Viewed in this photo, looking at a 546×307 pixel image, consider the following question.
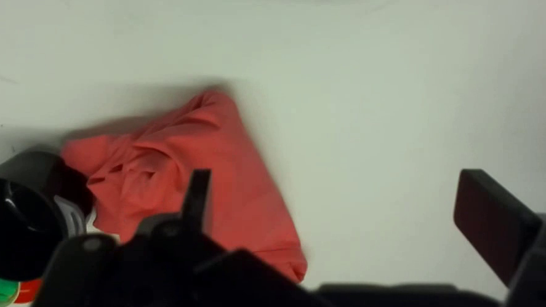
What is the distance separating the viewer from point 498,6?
43.5 cm

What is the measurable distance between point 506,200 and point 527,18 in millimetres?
378

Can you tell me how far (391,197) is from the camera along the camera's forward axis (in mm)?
507

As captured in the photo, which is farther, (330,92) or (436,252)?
(436,252)

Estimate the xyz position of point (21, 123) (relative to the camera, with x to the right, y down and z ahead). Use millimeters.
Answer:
(-267, -32, 463)

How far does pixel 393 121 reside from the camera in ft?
1.556

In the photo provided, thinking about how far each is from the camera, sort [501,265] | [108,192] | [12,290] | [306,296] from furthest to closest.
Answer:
[12,290]
[108,192]
[501,265]
[306,296]

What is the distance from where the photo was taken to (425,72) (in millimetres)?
456

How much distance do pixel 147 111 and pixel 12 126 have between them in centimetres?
14.7

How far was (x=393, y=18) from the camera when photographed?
43.6 centimetres

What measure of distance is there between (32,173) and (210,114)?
0.592ft

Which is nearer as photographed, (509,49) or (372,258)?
(509,49)

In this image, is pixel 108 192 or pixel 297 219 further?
pixel 297 219

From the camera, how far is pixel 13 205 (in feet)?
1.604

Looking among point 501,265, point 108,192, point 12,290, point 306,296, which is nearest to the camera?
point 306,296

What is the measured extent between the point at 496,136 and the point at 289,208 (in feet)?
0.747

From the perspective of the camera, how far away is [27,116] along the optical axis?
1.510 feet

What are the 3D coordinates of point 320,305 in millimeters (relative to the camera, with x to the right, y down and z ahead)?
(8, 27, 83)

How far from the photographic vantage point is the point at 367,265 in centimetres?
53.9

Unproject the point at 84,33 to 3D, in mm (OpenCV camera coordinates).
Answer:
(-187, -119, 431)

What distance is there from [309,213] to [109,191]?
0.218 metres

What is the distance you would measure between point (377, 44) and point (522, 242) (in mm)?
344

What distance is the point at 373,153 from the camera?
487 millimetres
